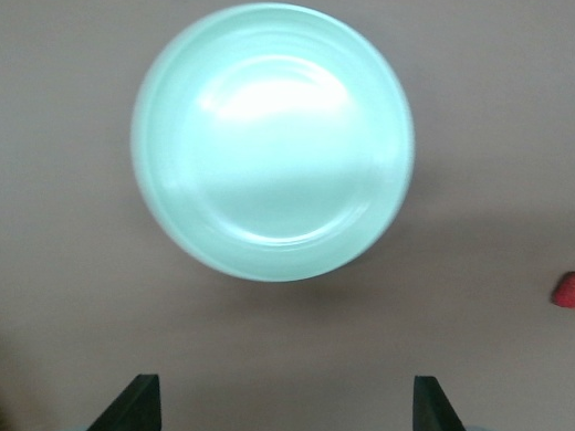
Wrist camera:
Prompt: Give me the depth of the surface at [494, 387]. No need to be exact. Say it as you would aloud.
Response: three hundred seventy-one millimetres

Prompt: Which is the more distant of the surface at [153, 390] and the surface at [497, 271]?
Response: the surface at [497, 271]

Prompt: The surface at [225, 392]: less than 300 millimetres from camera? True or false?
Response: false

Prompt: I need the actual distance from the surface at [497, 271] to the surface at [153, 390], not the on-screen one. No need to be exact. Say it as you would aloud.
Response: three hundred one millimetres

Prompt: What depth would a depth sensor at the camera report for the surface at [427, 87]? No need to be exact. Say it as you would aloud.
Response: three hundred twenty-three millimetres

